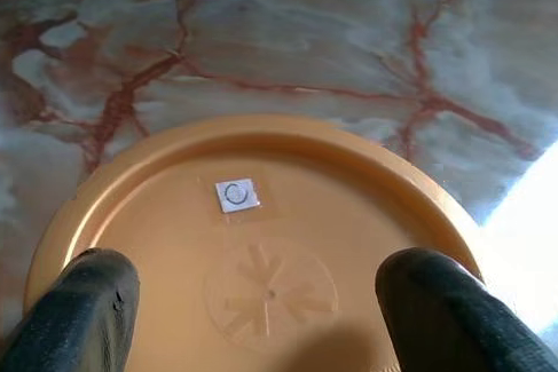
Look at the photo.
### Depth to the plate, please. Use inches. Don't use digits.
five inches

### How far does the camera sit from the small white sticker? Use inches. Don't use digits.
six inches

